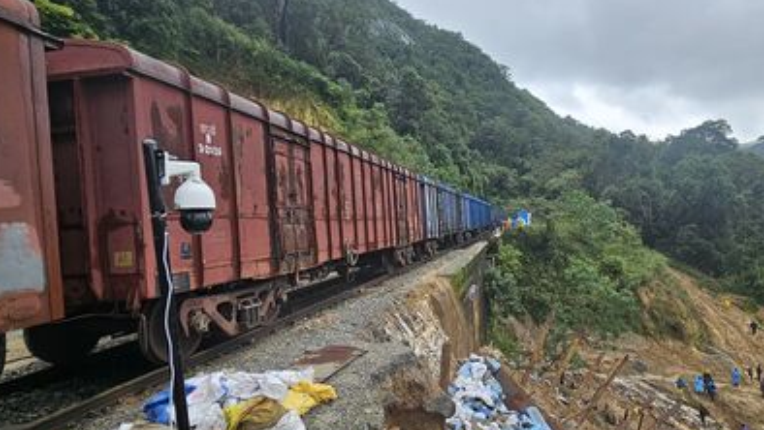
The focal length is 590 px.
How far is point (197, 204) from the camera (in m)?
2.992
